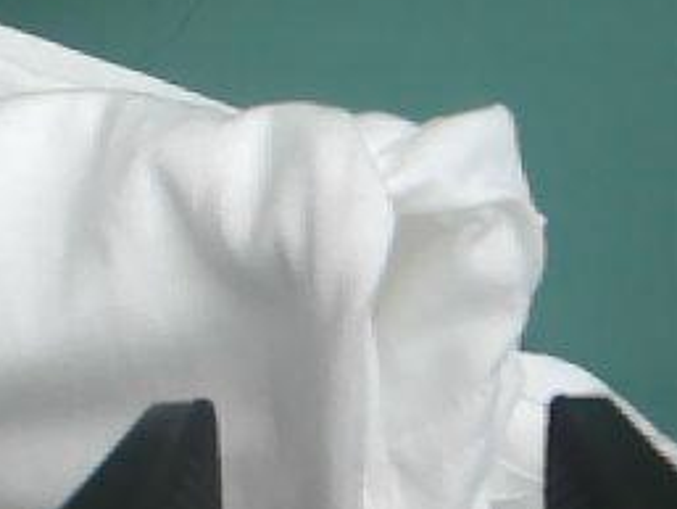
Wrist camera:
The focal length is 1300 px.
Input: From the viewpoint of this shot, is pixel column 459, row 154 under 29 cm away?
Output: yes
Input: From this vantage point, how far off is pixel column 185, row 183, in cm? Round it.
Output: The depth is 17 cm.
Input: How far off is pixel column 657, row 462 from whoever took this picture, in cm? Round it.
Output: Depth: 10 cm.
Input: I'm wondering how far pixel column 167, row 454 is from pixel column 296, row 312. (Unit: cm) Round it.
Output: Roughly 6 cm in a straight line.
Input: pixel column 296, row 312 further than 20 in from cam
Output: no
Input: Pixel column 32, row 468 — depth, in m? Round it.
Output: Approximately 0.19 m.
